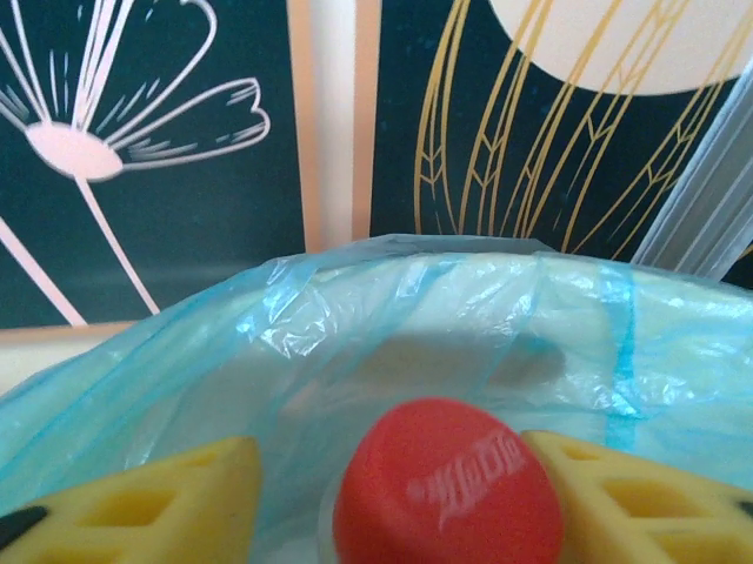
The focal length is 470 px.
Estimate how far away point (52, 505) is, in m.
0.065
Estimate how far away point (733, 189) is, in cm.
28.8
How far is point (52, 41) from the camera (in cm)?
20.4
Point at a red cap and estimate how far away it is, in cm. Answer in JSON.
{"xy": [442, 487], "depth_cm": 6.8}
